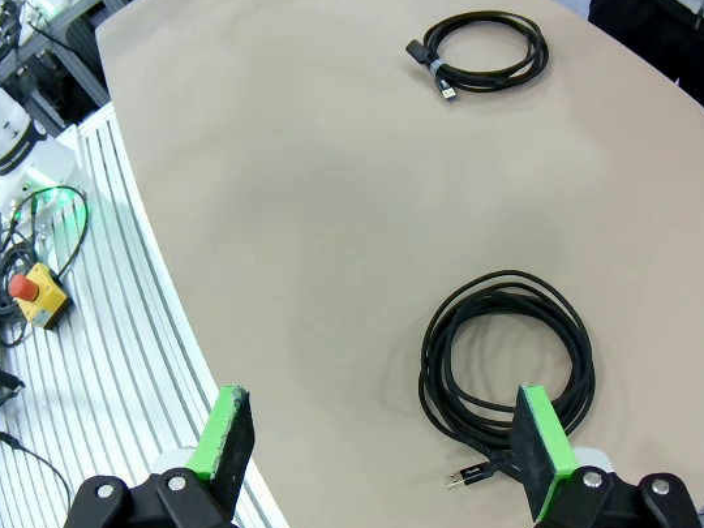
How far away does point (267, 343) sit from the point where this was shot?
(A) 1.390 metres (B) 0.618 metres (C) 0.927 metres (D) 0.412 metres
(D)
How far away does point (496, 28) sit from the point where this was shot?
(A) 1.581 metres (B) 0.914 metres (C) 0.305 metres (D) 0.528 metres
(D)
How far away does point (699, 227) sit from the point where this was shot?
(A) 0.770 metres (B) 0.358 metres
(B)
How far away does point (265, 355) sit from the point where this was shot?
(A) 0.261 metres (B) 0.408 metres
(B)
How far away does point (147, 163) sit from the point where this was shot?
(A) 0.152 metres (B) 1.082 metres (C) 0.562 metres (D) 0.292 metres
(C)
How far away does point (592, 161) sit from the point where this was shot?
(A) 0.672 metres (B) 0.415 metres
(B)
